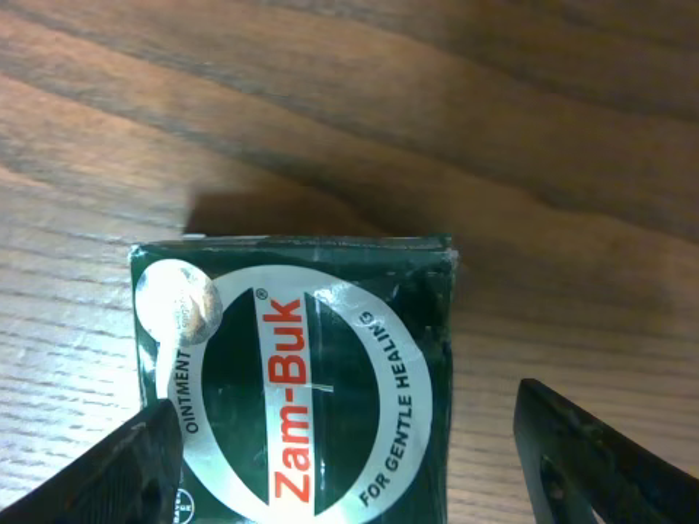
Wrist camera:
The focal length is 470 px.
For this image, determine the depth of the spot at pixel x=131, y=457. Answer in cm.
approximately 7.6 centimeters
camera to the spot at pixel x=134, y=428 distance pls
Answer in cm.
approximately 7.8 centimeters
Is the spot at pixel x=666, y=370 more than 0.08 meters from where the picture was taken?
yes
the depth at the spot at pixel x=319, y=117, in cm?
approximately 11.1 centimeters
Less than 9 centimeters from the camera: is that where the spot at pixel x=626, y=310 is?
no
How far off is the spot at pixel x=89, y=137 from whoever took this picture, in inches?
approximately 4.2 inches
